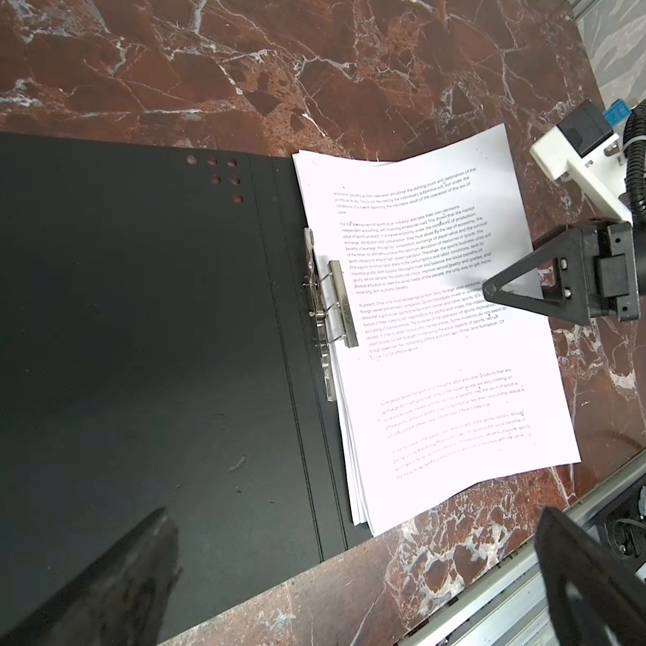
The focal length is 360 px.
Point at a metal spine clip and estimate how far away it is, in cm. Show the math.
Pixel: (323, 292)
Edges: (310, 317), (350, 308)
Span in pixels = sqrt((350 - 310)^2 + (317 - 308)^2) = 41 px
Real span ≈ 3.5 cm
Distance = focal length * real span / span in pixels = 360 * 3.5 / 41 = 30.7 cm
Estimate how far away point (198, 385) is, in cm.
25.1
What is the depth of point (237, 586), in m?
0.238
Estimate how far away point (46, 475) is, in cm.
20.6
